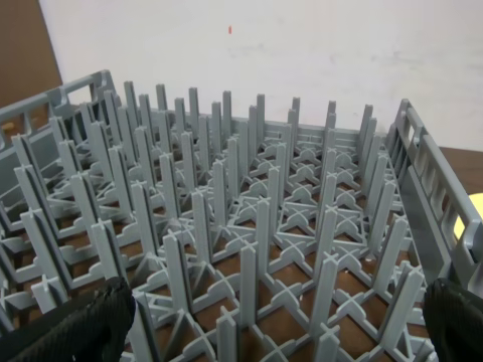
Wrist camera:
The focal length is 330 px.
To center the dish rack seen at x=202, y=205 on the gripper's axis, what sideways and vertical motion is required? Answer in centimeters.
Left by 5.8 cm, down by 6.3 cm.
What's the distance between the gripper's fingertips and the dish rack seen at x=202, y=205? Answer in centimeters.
About 18.2 cm.
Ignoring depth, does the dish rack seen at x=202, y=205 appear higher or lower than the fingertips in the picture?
Higher.
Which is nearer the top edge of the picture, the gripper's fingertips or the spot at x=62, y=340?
The gripper's fingertips.
